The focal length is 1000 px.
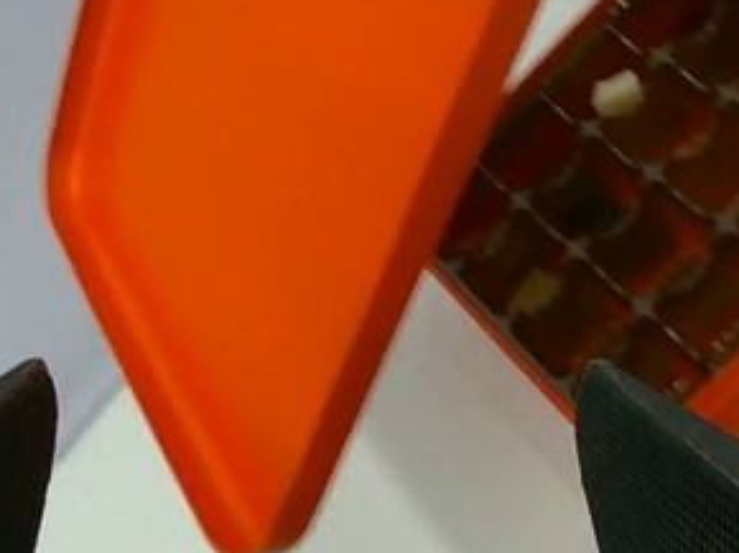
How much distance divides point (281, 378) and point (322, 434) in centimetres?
2.5

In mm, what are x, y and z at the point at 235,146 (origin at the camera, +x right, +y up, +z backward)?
(-34, 33, -252)

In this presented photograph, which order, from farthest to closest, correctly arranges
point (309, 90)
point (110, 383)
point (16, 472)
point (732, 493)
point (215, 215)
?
point (110, 383)
point (215, 215)
point (309, 90)
point (16, 472)
point (732, 493)

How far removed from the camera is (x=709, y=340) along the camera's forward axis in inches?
14.97

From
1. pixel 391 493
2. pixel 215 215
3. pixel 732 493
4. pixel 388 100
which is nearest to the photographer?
pixel 732 493

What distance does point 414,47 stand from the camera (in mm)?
193

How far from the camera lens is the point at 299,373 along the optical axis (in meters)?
0.22

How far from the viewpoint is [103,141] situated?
32.7 centimetres

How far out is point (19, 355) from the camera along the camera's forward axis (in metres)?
0.63

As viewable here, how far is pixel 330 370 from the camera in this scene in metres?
0.21

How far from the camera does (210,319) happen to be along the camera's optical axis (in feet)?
0.84

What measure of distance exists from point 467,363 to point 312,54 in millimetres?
273

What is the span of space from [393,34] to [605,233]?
24.5 cm

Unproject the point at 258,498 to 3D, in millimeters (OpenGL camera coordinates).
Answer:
(-25, -50, -225)

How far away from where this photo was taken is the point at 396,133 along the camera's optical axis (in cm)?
19.6

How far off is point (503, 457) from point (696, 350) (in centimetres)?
10.0

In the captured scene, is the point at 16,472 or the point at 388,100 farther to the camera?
the point at 388,100

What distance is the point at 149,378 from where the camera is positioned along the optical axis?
26.6cm

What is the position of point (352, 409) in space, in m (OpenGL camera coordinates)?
(-0.003, -0.027, -0.202)

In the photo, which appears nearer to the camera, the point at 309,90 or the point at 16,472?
the point at 16,472

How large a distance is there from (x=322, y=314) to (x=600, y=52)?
0.967ft

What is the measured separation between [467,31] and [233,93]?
0.09 m

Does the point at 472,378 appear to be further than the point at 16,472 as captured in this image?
Yes
